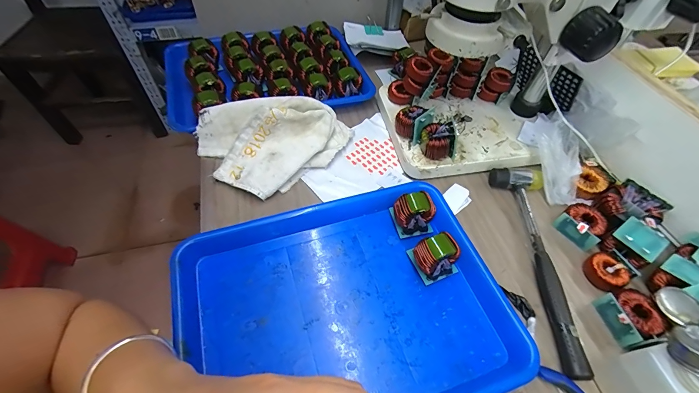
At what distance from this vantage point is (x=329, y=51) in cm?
58.8

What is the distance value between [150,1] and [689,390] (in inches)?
65.31

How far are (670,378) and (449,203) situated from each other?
260mm

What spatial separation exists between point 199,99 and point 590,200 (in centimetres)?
57.7

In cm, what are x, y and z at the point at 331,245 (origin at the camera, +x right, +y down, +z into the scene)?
(-2.2, 6.1, 40.1)

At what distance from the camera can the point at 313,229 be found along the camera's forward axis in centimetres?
41.0

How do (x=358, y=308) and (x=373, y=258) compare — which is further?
(x=373, y=258)

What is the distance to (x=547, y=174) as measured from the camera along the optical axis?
452mm

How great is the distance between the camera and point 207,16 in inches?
27.69

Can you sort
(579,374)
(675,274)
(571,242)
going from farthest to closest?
(571,242)
(675,274)
(579,374)

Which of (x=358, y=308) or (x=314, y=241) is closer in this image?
(x=358, y=308)

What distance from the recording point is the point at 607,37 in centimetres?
36.7

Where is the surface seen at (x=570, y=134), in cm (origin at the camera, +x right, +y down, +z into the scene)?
(31.5, -8.9, 46.1)

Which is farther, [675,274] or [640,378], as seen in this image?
[675,274]

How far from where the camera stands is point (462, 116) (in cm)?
52.5

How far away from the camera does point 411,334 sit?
34.1 cm

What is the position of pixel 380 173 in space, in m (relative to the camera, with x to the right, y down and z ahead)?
(0.045, -0.034, 0.479)

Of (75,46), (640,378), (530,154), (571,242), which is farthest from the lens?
(75,46)

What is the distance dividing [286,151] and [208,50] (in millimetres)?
279

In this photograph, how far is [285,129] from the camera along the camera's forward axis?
0.467 metres

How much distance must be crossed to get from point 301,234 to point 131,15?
1.341 m

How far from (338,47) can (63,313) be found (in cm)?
54.9

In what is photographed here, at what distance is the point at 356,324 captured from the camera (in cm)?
34.6
